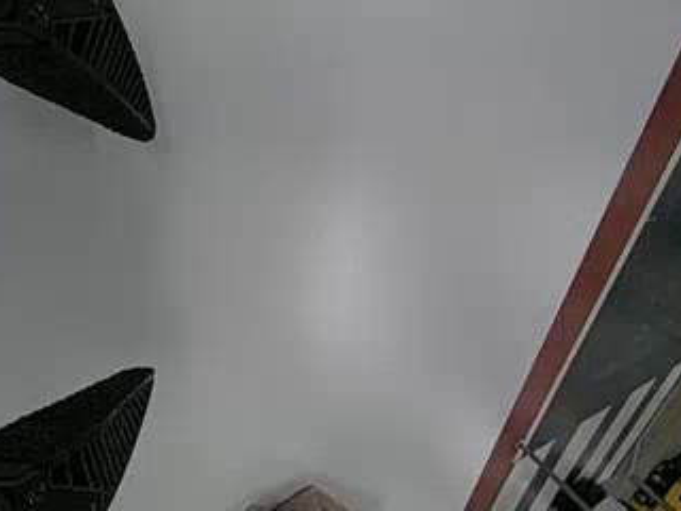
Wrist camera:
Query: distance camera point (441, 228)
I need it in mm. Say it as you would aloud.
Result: Three hundred thirty-nine millimetres
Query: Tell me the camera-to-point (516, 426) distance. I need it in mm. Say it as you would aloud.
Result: Three thousand seventy-two millimetres
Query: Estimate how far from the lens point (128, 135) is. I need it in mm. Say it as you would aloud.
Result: One hundred ninety-two millimetres
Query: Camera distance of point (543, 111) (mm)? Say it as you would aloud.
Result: Three hundred thirty-six millimetres
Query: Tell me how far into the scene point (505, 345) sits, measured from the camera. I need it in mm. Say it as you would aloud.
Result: Four hundred ninety-three millimetres
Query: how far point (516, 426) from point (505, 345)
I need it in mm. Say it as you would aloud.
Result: Two thousand nine hundred fifty-five millimetres
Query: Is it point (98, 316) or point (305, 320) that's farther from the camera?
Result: Point (305, 320)
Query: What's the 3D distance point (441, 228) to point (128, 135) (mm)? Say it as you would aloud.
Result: Two hundred twenty-one millimetres
